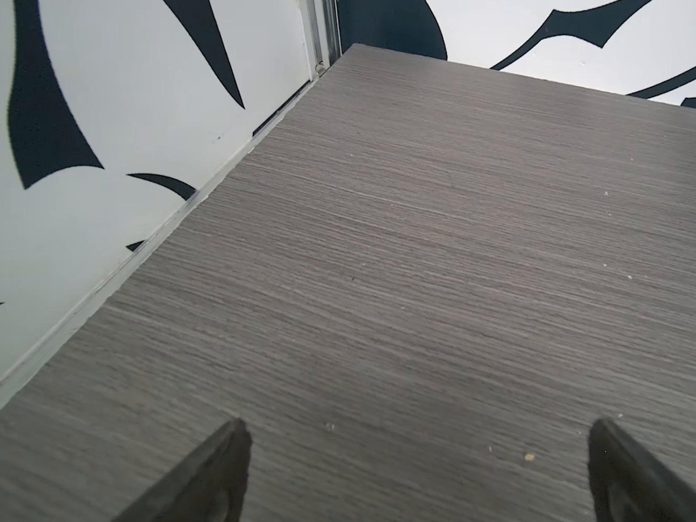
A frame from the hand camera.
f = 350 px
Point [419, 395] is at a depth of 7 in.
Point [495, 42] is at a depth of 14 in.
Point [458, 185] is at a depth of 10 in.
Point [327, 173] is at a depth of 11 in.
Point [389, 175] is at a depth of 11 in.
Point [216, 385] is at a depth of 7 in.
